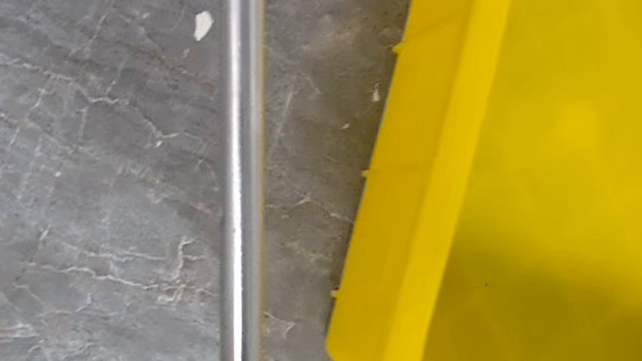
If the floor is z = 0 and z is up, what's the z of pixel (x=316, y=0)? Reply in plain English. Its height is 0.0 inches.
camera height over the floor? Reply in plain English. The camera is at 8.9 inches.
